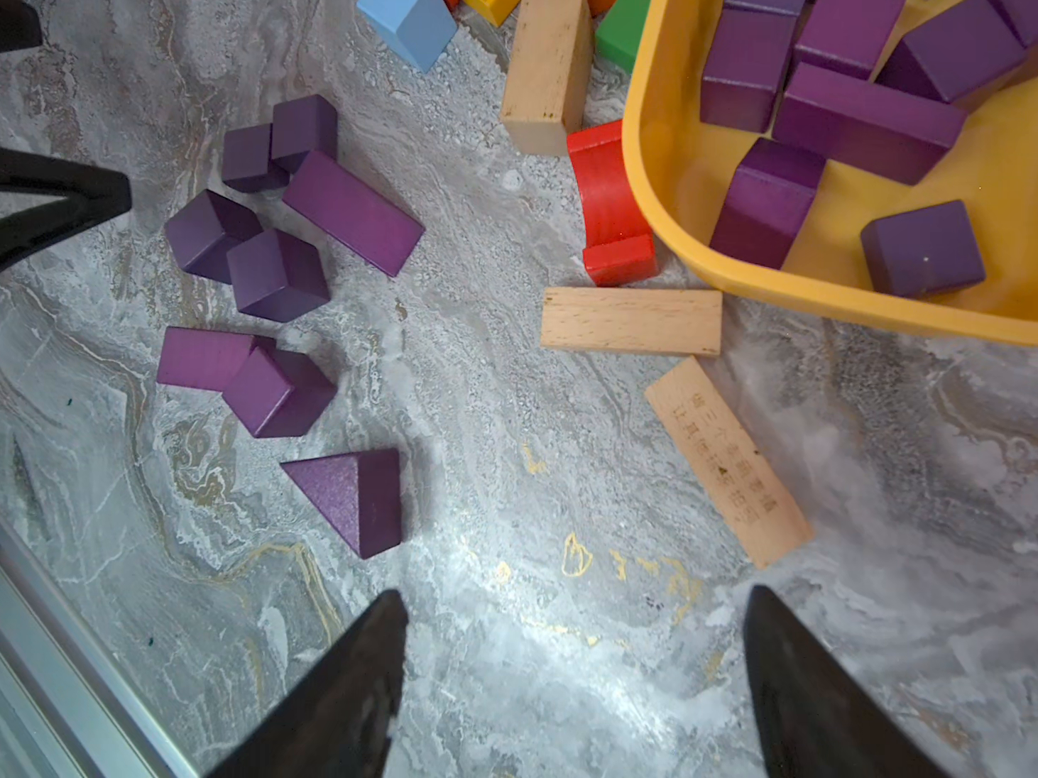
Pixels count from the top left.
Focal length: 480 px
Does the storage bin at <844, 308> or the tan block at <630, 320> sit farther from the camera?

tan block

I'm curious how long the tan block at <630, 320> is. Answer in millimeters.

74

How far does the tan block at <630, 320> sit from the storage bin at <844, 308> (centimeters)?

8.3

